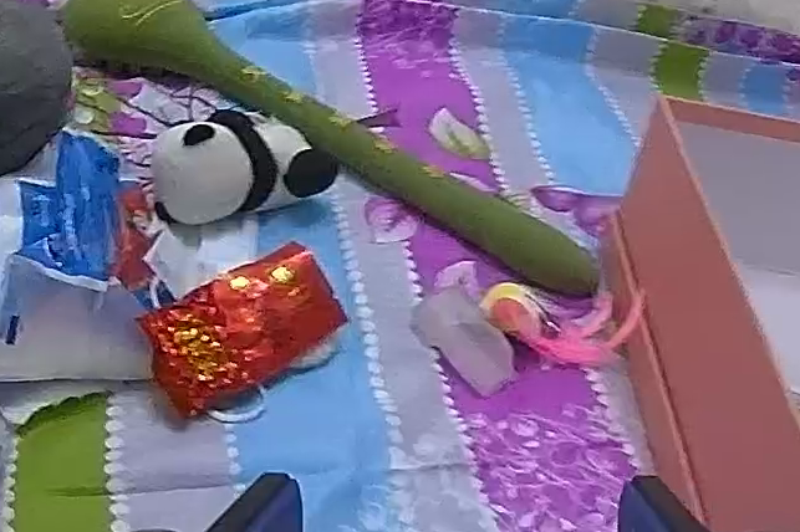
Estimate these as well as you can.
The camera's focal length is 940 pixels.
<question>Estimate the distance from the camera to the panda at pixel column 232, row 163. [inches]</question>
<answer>20.2 inches</answer>
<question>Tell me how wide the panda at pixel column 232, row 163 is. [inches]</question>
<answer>2.5 inches</answer>
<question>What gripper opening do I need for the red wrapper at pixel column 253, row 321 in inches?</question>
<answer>2.2 inches</answer>
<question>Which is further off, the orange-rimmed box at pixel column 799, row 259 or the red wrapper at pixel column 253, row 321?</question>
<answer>the orange-rimmed box</answer>
